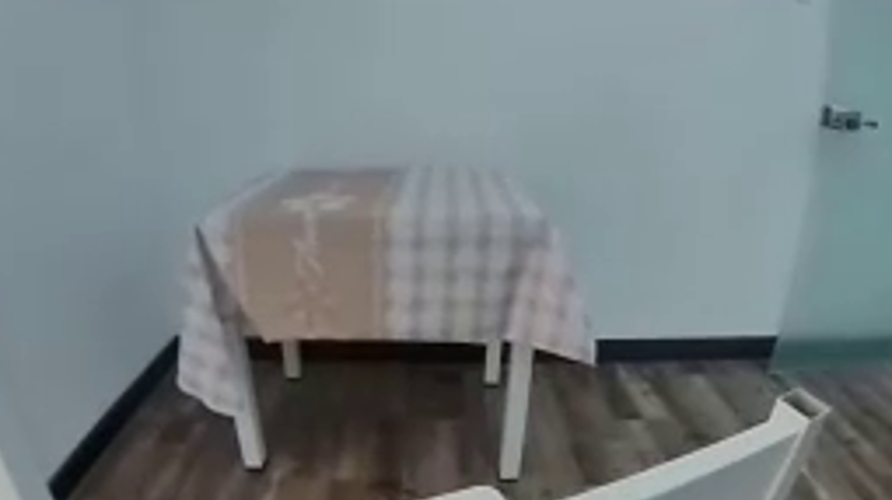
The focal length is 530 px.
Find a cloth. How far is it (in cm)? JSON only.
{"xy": [418, 250], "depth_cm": 114.0}
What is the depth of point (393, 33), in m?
1.59
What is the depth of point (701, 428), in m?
1.60
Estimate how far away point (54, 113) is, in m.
1.23
